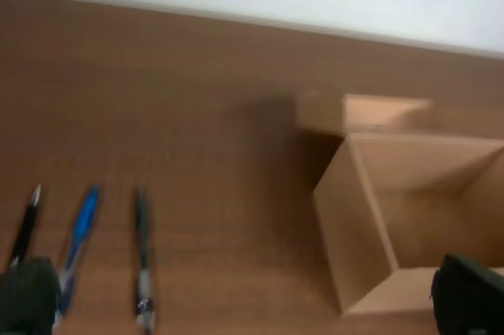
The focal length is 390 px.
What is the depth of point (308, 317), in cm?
34.3
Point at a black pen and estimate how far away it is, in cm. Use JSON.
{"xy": [31, 211], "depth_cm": 35.0}
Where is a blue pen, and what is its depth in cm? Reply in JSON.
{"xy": [82, 227], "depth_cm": 34.7}
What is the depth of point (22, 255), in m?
0.325
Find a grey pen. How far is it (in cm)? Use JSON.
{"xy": [146, 312], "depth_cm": 31.5}
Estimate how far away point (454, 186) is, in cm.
45.6
